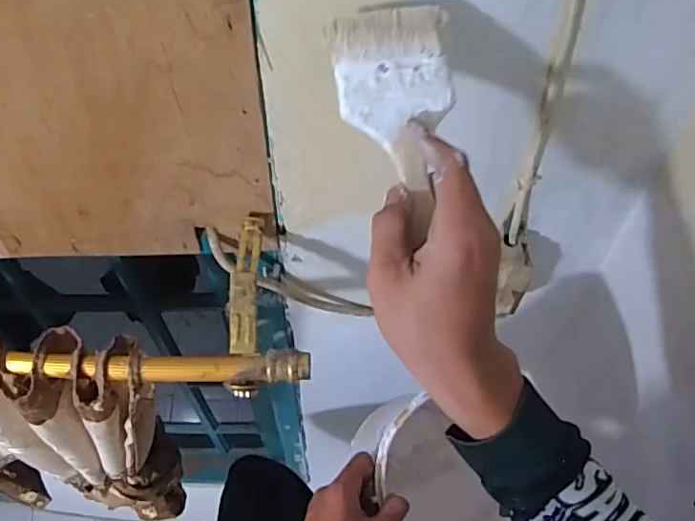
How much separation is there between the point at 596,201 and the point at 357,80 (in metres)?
0.379

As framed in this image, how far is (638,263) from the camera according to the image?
2.098 feet

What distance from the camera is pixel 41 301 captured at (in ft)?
2.988

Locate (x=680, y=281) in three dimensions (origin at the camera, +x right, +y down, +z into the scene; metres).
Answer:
(0.357, 0.035, 0.558)

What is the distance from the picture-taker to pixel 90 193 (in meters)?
0.529

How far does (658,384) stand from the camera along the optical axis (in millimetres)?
605

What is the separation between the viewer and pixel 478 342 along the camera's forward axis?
12.78 inches

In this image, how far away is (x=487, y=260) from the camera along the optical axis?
0.325 metres

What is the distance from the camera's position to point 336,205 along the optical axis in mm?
573

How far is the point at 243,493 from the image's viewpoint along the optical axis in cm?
79.3

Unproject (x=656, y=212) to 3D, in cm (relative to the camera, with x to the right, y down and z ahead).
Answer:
(34.8, -4.2, 59.3)

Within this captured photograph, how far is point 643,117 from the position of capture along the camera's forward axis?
510mm

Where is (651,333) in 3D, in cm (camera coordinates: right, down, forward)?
(35.6, 9.6, 62.0)

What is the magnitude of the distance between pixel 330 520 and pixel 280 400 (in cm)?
59.0
